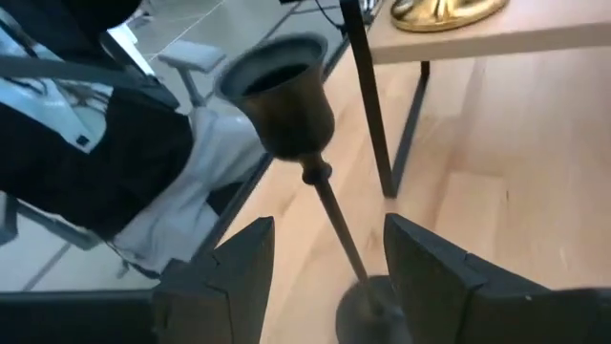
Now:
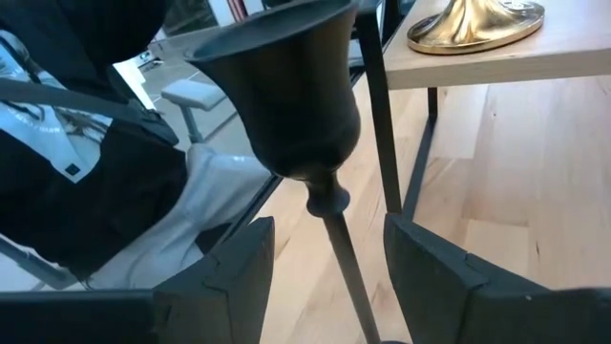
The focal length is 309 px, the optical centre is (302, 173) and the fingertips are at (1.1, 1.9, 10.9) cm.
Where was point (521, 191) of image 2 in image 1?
[499, 147]
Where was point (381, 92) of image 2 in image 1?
[366, 68]
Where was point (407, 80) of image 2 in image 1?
[390, 56]
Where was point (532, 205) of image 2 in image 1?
[507, 160]
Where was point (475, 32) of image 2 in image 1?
[451, 10]
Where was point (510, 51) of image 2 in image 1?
[479, 29]
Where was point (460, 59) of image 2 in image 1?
[437, 37]
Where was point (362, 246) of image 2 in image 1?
[359, 199]
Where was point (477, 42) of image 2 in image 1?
[452, 20]
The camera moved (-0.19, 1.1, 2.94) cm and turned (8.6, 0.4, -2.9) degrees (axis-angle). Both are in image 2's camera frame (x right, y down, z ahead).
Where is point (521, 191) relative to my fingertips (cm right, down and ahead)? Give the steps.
Same point in image 1: (499, 147)
Lens distortion: small
Corrected for the turn = (499, 147) rotated by (-8.6, -0.4, 2.9) degrees = (496, 203)
Disparity in x = 496 - 521 = -25 px
Pixels from centre = 496 - 302 = 194 px
Depth = (focal length * move right - pixels from centre * move ahead) / disparity = (309 * (-0.19) - 194 * 2.94) / (-25) = (-58.71 - 570.36) / (-25) = -629.07 / (-25) = 25.2 cm
Right of the camera ~ 18.1 cm
Down from the camera ~ 1.5 cm
From the fingertips = (right, down, depth) - fingertips = (18.1, 1.5, 25.2) - (1.1, 1.9, 10.9) = (17.0, -0.4, 14.3) cm
Between the fingers? no
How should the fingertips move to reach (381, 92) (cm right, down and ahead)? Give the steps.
Same point in image 1: (366, 68)
Lens distortion: small
Corrected for the turn = (366, 68) rotated by (-8.6, -0.4, 2.9) degrees = (365, 121)
Disparity in y = 121 - 92 = 29 px
Pixels from centre = 121 - 173 = -52 px
Depth = (focal length * move down - pixels from centre * move ahead) / disparity = (309 * 1.1 - (-52) * 2.94) / 29 = (339.9 - (-152.88)) / 29 = 492.78 / 29 = 17.0 cm
Right of the camera = (x - centre x) * depth / focal length = (381 - 302) * 17.0 / 309 = 4.3 cm
Down from the camera = (y - centre y) * depth / focal length = (92 - 173) * 17.0 / 309 = -4.5 cm
From the fingertips = (right, down, depth) - fingertips = (4.3, -4.5, 17.0) - (1.1, 1.9, 10.9) = (3.2, -6.4, 6.1) cm
Between the fingers? no
